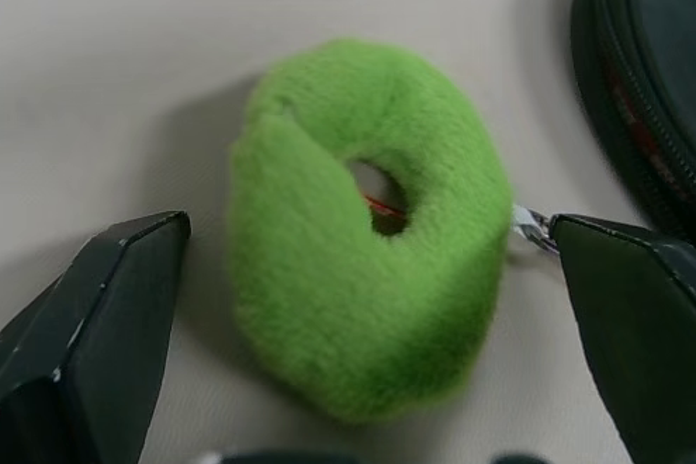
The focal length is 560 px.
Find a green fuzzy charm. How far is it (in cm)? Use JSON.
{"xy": [366, 319], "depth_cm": 8.7}
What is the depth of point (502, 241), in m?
0.106
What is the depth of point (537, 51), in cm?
15.3
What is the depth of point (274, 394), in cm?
9.6
